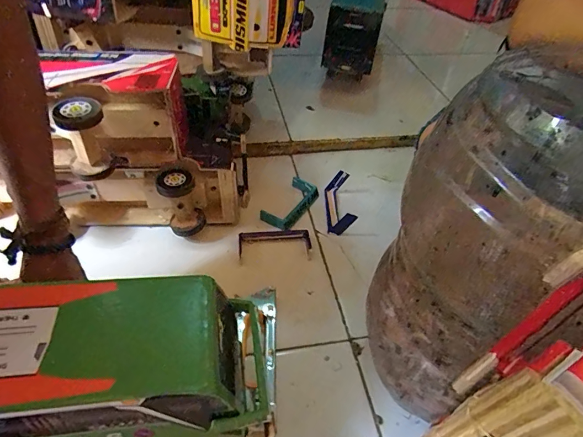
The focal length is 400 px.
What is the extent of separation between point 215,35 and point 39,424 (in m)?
0.457

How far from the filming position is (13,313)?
308mm

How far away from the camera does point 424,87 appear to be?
97.9 centimetres

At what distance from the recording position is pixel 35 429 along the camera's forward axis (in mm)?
279

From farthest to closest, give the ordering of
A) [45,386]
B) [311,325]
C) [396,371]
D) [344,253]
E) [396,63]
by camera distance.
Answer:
[396,63] → [344,253] → [311,325] → [396,371] → [45,386]

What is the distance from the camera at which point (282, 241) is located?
23.87 inches

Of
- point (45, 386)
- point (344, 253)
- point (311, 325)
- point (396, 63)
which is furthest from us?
point (396, 63)

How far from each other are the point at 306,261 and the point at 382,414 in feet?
0.735

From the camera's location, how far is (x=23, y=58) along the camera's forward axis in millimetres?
376

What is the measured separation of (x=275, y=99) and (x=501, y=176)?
2.253 ft

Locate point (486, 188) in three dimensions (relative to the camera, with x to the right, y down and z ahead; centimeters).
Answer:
(11.9, -1.8, 24.5)

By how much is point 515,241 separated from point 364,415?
29.5cm

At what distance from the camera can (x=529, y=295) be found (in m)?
0.234

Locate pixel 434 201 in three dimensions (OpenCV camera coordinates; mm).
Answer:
(100, -12, 279)

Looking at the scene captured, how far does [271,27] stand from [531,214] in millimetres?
408

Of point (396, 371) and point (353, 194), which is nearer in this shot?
point (396, 371)

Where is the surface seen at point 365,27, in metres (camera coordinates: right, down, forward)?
(0.147, -0.380, 0.798)

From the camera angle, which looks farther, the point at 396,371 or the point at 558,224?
the point at 396,371

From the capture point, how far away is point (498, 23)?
1.123 meters

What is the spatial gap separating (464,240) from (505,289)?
38 millimetres

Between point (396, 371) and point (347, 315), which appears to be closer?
point (396, 371)

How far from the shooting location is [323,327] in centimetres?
51.3

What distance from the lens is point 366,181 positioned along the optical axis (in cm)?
72.2
